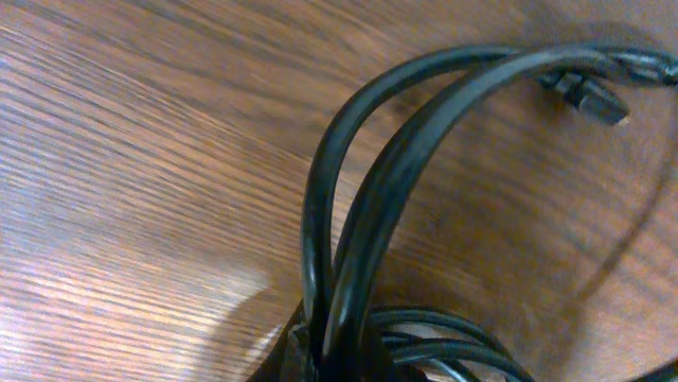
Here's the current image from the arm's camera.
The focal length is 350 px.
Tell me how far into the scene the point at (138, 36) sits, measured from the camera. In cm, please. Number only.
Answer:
7.9
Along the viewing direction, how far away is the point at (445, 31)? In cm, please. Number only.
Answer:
9.8
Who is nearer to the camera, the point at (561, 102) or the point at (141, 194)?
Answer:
point at (141, 194)
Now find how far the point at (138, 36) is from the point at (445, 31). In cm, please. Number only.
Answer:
8.0
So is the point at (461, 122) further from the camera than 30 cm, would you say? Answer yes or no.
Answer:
No.
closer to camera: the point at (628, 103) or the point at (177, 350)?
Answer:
point at (177, 350)
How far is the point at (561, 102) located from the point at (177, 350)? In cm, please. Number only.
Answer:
14.6
